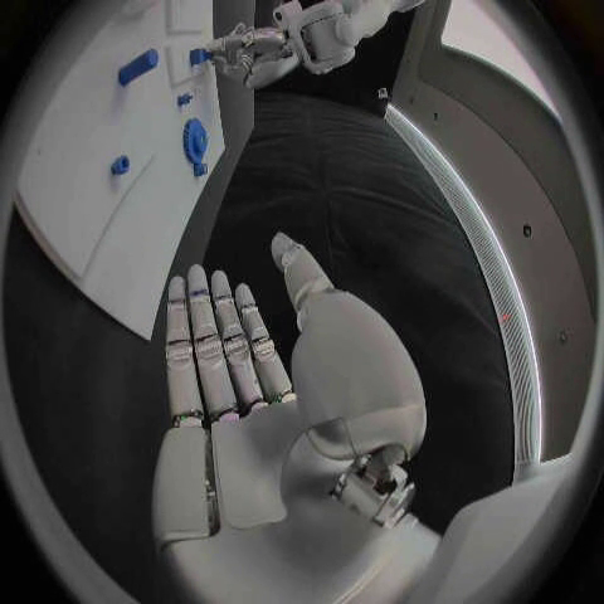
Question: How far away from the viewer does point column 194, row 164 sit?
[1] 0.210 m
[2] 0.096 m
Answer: [1]

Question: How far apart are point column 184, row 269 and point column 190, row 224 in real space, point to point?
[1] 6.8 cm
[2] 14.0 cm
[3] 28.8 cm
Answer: [1]

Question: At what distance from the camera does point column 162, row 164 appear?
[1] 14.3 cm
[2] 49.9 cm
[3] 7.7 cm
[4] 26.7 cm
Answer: [1]

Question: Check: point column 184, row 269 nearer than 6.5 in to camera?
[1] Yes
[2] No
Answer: [2]

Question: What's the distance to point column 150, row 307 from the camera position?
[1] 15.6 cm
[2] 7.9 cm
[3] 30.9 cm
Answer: [1]

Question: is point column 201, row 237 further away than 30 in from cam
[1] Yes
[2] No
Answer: [2]

